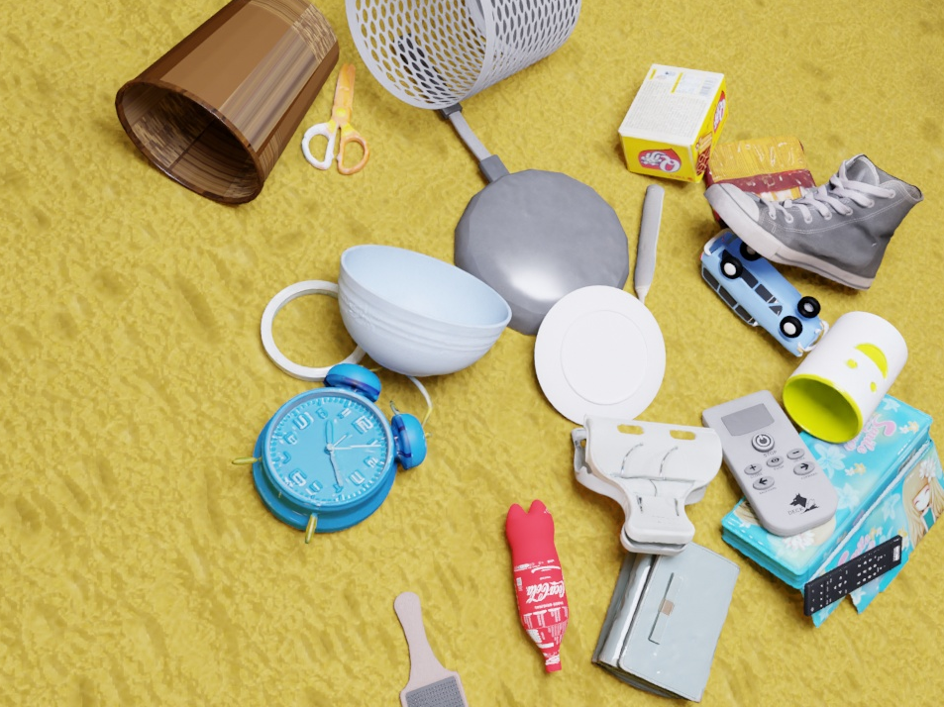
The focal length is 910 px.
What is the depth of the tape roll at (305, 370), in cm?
80.6
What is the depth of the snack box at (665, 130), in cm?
95.6
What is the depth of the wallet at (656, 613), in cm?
79.3
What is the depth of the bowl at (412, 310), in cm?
78.7
